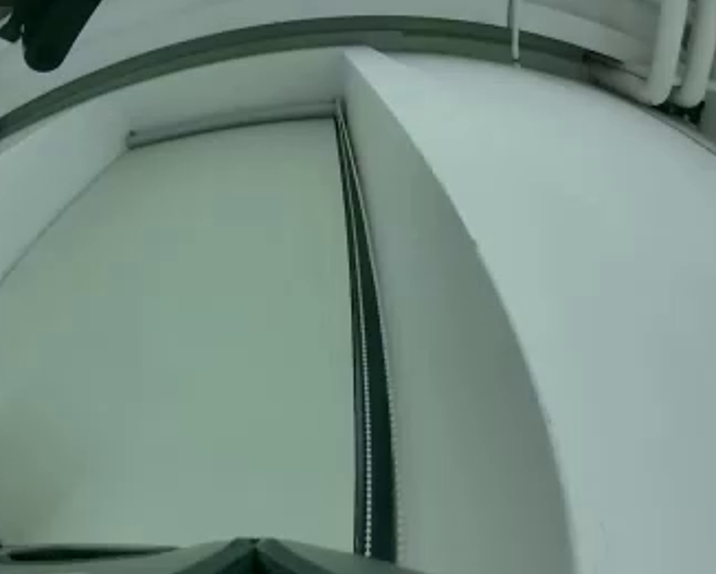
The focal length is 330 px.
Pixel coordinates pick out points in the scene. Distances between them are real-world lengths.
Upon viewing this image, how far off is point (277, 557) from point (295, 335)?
1.169 ft

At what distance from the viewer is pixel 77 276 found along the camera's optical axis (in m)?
0.482

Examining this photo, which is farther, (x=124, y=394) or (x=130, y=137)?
(x=130, y=137)

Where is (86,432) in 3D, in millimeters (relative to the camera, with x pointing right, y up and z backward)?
(-315, -163, -278)

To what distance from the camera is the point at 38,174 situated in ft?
1.946

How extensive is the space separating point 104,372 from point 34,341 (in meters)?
0.181

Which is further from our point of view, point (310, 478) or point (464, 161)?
point (310, 478)

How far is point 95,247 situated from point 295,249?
42.4 cm

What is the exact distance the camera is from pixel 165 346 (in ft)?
1.265

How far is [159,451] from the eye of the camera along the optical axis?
28.2 centimetres

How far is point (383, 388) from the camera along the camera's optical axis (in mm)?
344

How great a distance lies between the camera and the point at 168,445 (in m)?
0.290

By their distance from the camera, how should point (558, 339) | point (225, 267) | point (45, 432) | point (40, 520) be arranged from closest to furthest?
point (558, 339) → point (40, 520) → point (45, 432) → point (225, 267)

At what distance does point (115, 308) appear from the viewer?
0.426 metres

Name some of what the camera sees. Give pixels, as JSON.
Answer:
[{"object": "chain", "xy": [370, 443]}]

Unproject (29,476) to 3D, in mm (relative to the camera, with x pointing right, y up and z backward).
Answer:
(-374, -208, -218)

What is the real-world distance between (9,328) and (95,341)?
0.732ft

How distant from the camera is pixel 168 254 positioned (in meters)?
0.534
